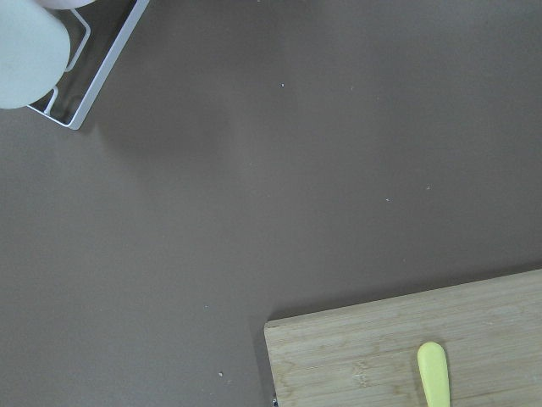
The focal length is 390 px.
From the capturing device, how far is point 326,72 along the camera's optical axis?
0.347m

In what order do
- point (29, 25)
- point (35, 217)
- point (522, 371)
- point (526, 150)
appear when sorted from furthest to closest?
point (35, 217) > point (526, 150) > point (522, 371) > point (29, 25)

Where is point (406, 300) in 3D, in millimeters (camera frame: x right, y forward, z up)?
(110, 323, -78)

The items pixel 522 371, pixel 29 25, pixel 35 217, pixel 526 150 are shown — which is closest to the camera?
pixel 29 25

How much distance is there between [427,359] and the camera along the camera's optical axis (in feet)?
1.026

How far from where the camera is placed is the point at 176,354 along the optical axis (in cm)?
34.8

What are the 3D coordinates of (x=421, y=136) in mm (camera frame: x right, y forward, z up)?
(130, 341, 60)

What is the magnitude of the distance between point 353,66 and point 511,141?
0.150m

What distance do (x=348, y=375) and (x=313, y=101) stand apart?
0.767 feet

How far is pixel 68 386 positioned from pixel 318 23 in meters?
0.394

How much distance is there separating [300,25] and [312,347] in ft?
0.915

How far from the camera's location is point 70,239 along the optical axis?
1.169 ft

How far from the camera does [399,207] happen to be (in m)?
0.341

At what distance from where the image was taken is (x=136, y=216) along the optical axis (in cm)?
35.4

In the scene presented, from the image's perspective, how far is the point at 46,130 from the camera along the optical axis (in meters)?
0.360

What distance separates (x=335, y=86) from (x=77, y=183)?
24.8 cm

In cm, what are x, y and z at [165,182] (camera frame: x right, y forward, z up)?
(-9.5, 35.3, 2.1)

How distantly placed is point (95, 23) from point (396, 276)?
35.0 cm

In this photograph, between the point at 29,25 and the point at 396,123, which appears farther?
the point at 396,123

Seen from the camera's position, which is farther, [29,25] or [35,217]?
[35,217]

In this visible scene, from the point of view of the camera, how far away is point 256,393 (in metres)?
0.343

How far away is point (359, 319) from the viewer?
0.325 metres
